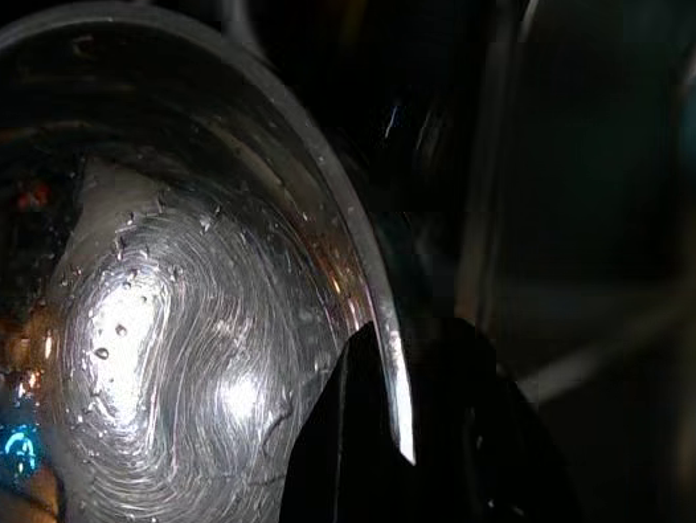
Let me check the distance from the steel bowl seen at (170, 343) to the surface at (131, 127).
5.5 centimeters

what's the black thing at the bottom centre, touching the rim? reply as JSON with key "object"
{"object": "gripper jaws"}

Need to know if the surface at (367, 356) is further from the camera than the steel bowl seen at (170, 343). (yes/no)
no

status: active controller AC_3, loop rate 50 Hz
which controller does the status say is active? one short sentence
The active controller is AC_3.

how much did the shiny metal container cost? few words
Can't tell from a photo.

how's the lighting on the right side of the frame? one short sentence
The right side is very dark, with only faint shapes visible.

